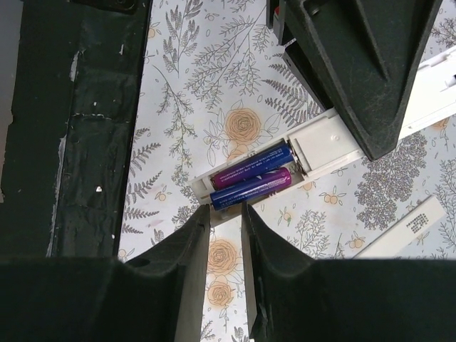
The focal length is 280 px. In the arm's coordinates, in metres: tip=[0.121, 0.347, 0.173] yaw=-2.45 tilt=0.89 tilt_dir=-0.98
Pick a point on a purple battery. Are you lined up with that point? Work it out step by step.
Purple battery: at (276, 179)
Where the gripper would land if lowered straight down: (225, 210)
Gap right in the image ~ 0.025 m
Gap up in the image ~ 0.017 m
Image right, in the arm's axes = (cos(yaw), sin(yaw)) = (cos(-2.45), sin(-2.45)) = (-0.770, -0.638)
Image up, in the arm's axes = (-sin(yaw), cos(yaw)) = (0.638, -0.770)
Move = gap right * image right + gap up * image up = 0.025 * (-0.770, -0.638) + 0.017 * (0.638, -0.770) = (-0.008, -0.029) m
Target = tip + move = (0.121, 0.347) + (-0.008, -0.029) = (0.113, 0.318) m
Distance to move = sqrt((-0.008)**2 + (-0.029)**2) = 0.030 m
Lined up (within 0.02 m)? 0.030 >= 0.02, so no
